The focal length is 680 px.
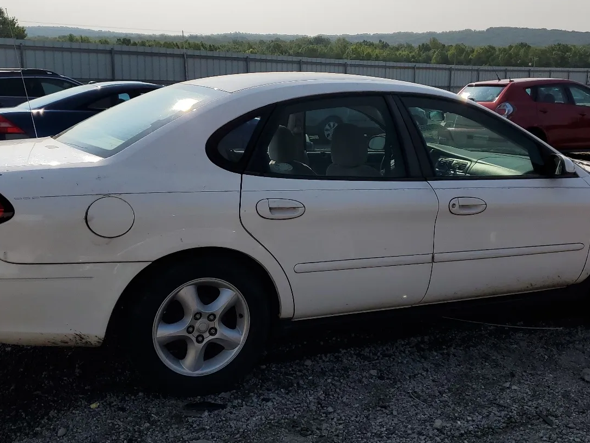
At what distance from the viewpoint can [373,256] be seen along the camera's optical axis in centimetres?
352

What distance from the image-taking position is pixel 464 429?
315 centimetres

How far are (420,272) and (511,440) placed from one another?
3.19ft

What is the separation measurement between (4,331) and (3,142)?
137 centimetres

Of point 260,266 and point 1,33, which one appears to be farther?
point 1,33

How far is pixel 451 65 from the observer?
3397 centimetres

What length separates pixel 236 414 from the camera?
323 cm

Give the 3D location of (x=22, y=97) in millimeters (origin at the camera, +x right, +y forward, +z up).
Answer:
(-5316, 13104, 2414)

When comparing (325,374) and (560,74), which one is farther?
(560,74)

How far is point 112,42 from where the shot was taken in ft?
81.8

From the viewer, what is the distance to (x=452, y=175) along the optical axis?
3787 mm

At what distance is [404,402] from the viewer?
3391 millimetres

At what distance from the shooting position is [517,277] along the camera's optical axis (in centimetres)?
399

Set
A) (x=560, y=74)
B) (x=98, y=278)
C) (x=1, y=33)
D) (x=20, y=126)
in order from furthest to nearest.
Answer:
(x=560, y=74)
(x=1, y=33)
(x=20, y=126)
(x=98, y=278)

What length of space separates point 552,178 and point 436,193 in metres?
0.87

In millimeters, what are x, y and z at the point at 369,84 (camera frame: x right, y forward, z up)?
(412, 3745, 761)

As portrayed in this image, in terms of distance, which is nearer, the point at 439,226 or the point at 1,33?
the point at 439,226

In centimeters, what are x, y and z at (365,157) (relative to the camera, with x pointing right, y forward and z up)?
(38, 363, 35)

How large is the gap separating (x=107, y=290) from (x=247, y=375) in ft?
3.08

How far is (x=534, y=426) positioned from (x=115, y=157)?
90.7 inches

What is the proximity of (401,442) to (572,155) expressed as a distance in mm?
12113

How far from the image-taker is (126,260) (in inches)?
120

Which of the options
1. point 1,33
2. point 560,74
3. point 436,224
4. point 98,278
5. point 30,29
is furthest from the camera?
point 560,74
